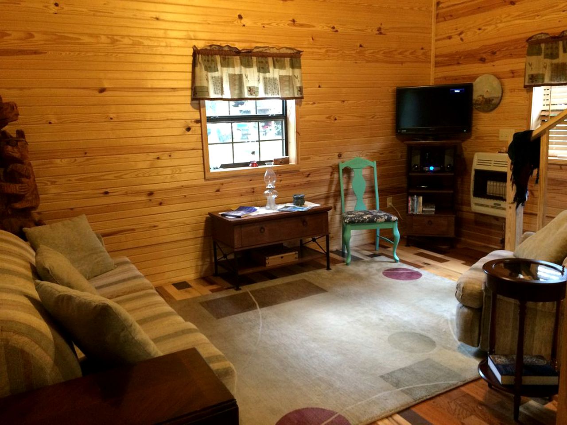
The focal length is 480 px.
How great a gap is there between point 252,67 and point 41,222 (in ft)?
7.08

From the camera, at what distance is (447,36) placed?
5.18 m

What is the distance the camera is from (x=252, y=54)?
4.27m

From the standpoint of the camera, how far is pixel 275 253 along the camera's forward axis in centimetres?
432

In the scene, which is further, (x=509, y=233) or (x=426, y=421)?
(x=509, y=233)

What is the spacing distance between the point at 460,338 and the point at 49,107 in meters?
3.27

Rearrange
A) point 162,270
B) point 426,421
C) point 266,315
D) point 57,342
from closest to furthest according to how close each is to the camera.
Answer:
point 57,342, point 426,421, point 266,315, point 162,270

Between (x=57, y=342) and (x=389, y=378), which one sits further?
(x=389, y=378)

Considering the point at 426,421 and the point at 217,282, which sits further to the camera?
the point at 217,282

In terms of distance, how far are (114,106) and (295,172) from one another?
1.77m

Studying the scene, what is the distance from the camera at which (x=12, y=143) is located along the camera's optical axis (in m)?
3.13

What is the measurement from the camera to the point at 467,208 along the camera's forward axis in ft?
17.2

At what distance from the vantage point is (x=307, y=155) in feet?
15.7

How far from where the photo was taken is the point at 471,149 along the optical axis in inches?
200

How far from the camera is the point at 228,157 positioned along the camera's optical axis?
178 inches

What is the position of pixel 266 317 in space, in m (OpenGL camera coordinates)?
(-0.12, -0.76, -3.50)

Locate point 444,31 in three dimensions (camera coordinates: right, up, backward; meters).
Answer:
(1.74, 1.95, -5.20)

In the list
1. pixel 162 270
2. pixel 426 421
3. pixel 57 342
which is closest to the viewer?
pixel 57 342

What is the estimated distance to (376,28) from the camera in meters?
4.98

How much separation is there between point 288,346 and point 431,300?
1.31 metres

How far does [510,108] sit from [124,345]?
4323 mm

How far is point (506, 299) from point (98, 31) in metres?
3.39

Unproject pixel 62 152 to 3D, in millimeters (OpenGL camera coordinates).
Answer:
(-1693, 463, -3693)
